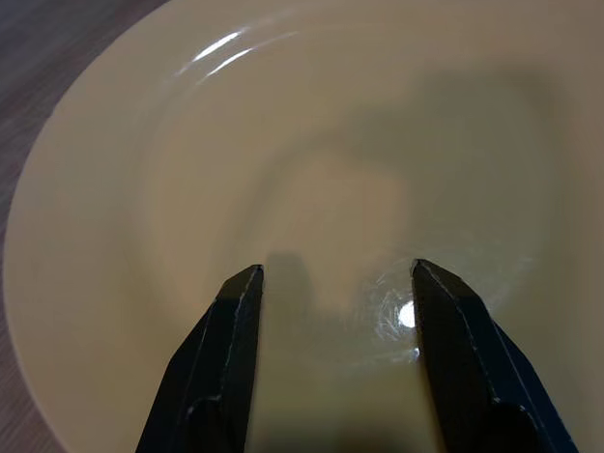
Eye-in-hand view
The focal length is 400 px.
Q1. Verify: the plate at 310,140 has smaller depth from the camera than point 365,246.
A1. no

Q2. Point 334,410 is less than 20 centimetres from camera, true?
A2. yes

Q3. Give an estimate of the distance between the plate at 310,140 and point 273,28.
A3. 6.6 centimetres

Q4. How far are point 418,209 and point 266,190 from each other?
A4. 4.9 centimetres

